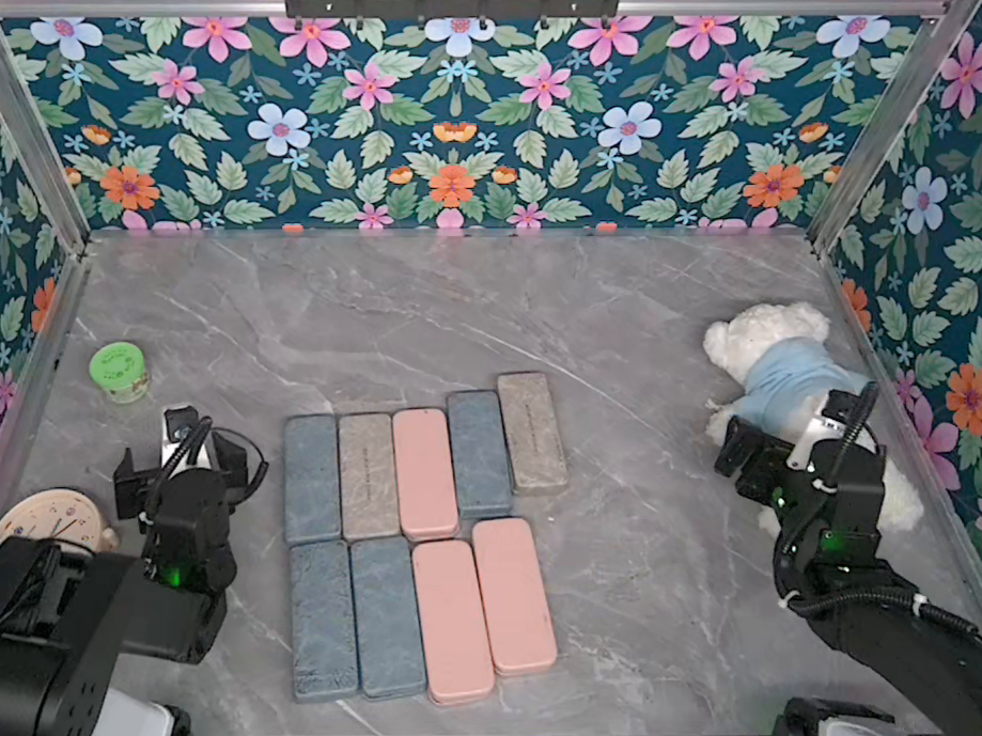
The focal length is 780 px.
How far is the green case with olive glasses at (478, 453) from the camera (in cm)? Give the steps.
Physical size ≈ 16.5 cm
Edges: (470, 389), (487, 517)
Size in the image = √((487 − 470)² + (517 − 389)²) = 129 px
Distance from the camera = focal length × physical size ÷ size in the image = 780 × 16.5 ÷ 129 = 99.8 cm
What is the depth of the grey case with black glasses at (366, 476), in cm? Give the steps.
Physical size ≈ 15.7 cm
Edges: (364, 413), (369, 538)
Size in the image = √((369 − 364)² + (538 − 413)²) = 125 px
Distance from the camera = focal length × physical size ÷ size in the image = 780 × 15.7 ÷ 125 = 98.0 cm
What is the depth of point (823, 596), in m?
0.651
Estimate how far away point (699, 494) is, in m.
0.950
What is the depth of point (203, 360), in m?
1.080
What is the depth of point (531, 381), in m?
1.017
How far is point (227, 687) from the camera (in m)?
0.817
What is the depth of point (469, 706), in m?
0.800
